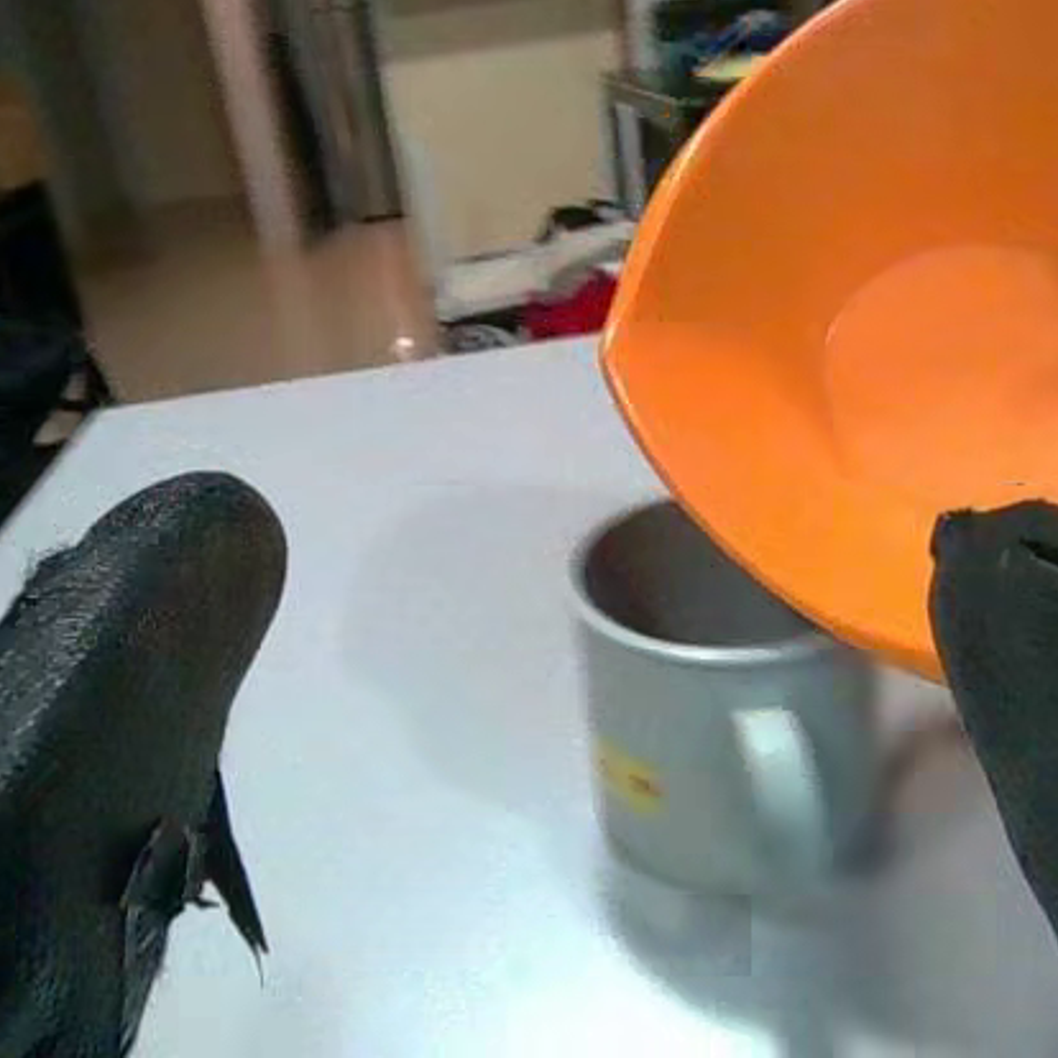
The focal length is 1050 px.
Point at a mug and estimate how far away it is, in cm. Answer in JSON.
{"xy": [716, 704], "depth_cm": 24.8}
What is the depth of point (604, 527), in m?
0.288
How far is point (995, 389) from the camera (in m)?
0.266
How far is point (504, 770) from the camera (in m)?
0.335
